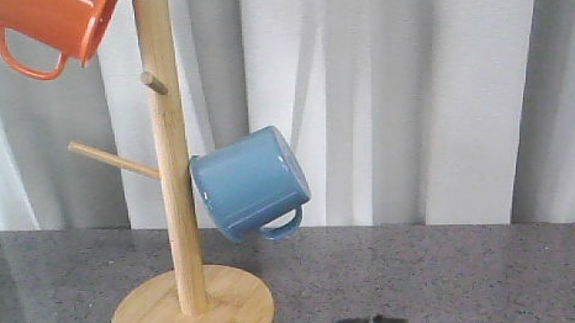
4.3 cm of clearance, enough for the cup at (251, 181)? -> no
